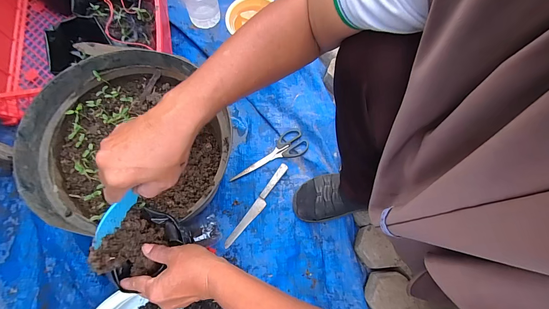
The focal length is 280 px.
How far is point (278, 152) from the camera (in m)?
0.670
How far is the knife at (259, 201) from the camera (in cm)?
63.3
